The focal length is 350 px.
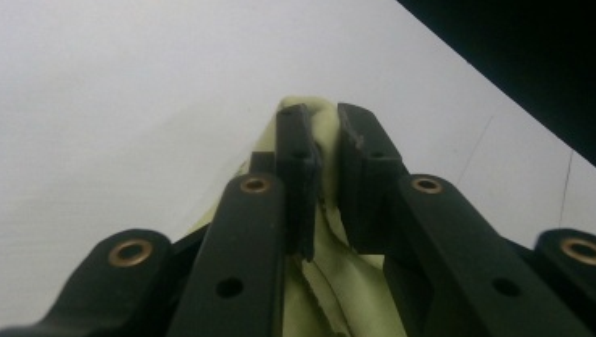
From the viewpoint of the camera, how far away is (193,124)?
19.8 cm

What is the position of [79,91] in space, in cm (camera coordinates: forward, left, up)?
(18.1, 11.4, 4.0)

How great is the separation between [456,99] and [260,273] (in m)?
0.328

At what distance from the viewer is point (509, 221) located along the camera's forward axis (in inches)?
10.52

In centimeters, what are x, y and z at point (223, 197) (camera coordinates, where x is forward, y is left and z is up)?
(7.6, 1.6, -0.6)

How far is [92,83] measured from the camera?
186 millimetres

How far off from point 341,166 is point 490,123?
28.8 centimetres

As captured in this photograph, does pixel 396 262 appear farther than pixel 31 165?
No

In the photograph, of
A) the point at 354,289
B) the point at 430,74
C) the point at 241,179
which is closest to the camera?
the point at 241,179

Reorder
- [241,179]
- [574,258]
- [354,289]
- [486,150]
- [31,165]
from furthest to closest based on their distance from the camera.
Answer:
[486,150]
[31,165]
[354,289]
[241,179]
[574,258]

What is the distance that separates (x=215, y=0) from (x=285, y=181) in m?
0.230

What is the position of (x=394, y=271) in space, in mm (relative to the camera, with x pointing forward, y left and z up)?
(86, -24, -25)

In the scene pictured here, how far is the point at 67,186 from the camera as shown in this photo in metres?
0.154

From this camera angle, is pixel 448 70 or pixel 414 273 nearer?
pixel 414 273

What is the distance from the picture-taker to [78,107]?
0.576 ft

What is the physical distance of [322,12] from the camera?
1.052 ft

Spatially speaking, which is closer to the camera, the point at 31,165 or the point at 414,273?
the point at 414,273

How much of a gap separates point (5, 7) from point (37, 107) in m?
0.071

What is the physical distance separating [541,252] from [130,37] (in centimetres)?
23.1

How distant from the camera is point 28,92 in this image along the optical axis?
0.554 feet

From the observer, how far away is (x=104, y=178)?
16.2cm

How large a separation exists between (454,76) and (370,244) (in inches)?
12.52

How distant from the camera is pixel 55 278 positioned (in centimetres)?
13.5
